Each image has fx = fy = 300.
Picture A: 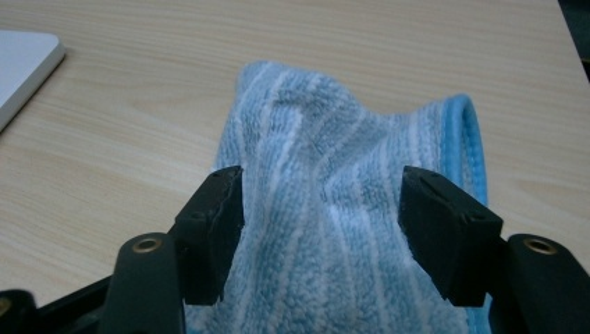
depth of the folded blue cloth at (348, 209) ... 14 centimetres
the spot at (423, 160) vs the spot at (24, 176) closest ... the spot at (423, 160)
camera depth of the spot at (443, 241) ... 7 centimetres
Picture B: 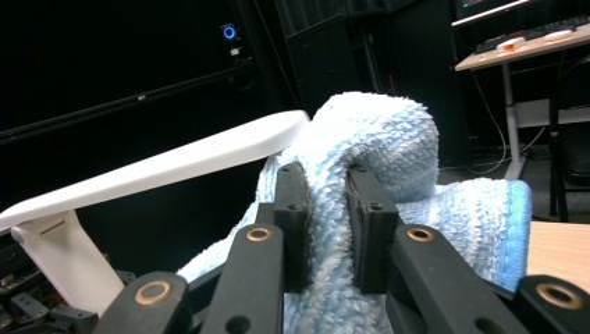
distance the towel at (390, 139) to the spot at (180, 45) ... 153 centimetres
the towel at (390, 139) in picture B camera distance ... 11 centimetres
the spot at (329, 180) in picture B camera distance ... 9 centimetres
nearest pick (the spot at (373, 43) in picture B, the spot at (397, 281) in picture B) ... the spot at (397, 281) in picture B
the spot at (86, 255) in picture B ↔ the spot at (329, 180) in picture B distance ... 27 centimetres
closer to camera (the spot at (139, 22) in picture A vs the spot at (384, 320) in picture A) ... the spot at (384, 320) in picture A
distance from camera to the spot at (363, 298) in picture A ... 12 centimetres
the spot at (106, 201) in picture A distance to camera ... 16 centimetres
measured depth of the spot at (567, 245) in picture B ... 41 centimetres
